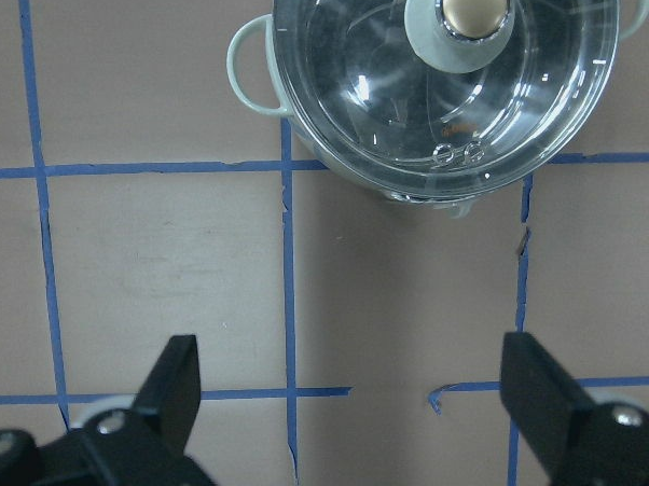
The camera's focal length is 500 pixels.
The side-to-side move that centers the gripper on the pot at 431,84 is 8.1 centimeters right.
To be level with the pot at 431,84, the gripper must still advance 29.0 centimeters.
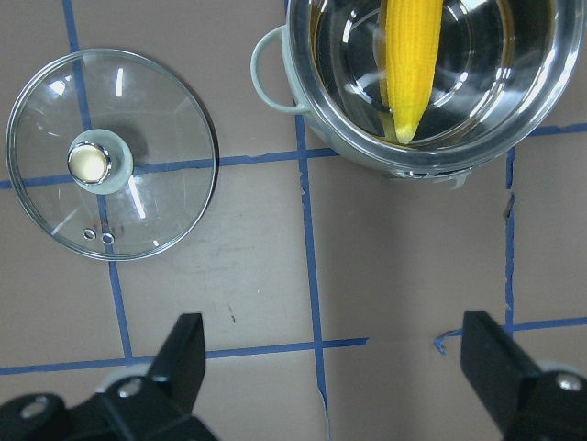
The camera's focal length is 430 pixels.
The side-to-side move that centers the gripper on the corn at 413,20 is 8.0 centimeters right.
To be level with the pot at 508,52, the gripper must still advance 26.4 centimeters.
